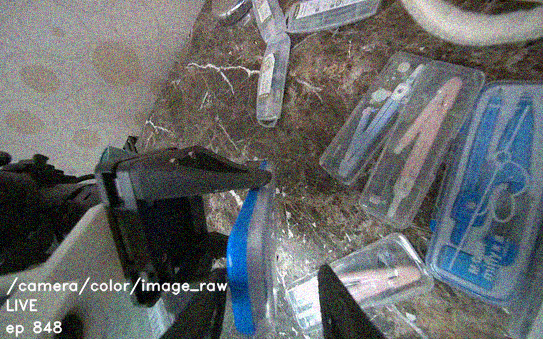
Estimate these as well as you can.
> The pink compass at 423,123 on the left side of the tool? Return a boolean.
false
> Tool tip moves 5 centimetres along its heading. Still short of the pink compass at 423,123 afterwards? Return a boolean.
true
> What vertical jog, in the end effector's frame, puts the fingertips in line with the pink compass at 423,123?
4.5 centimetres up
